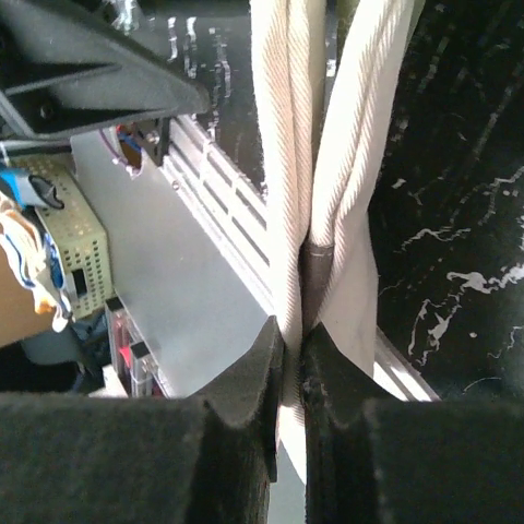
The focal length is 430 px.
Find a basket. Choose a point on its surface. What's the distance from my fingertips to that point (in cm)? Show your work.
Where the fingertips would meet: at (297, 323), depth ≈ 14.9 cm
Basket: at (76, 231), depth ≈ 71.8 cm
Ahead = object depth − fingertip depth = 71.8 − 14.9 = 56.9 cm
Right of the fingertips ≈ -38.1 cm
Down from the fingertips ≈ -7.8 cm
Total distance = √(ahead² + right² + down²) = √(56.9² + (-38.1)² + (-7.8)²) = 68.9 cm
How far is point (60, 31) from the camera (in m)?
0.158
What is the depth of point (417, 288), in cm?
23.8
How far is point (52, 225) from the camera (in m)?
0.706
